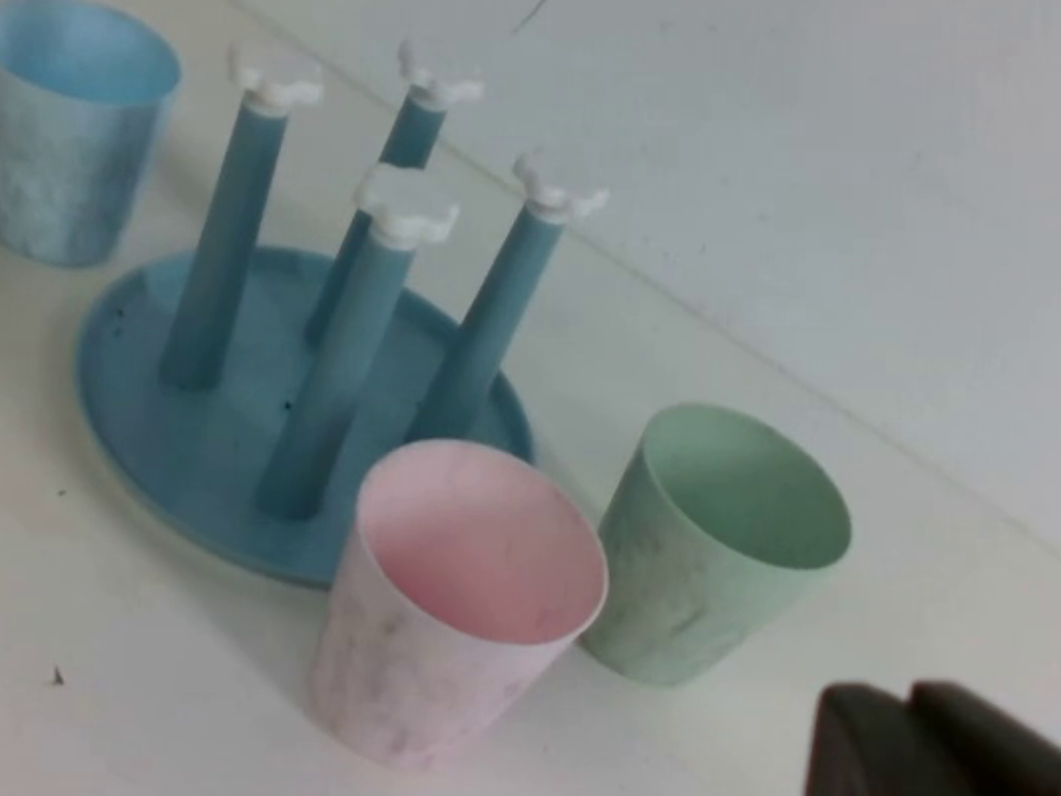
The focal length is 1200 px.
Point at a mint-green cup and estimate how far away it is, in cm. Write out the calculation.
Location: (727, 522)
Endpoints: (649, 682), (776, 430)
Size in pixels = sqrt((776 - 649)^2 + (682 - 430)^2) = 282 px
Real size ≈ 10.4 cm
Distance = focal length * real size / size in pixels = 1200 * 10.4 / 282 = 44.3 cm
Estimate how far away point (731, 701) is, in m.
0.461
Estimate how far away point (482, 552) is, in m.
0.392
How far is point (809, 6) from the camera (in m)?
0.568
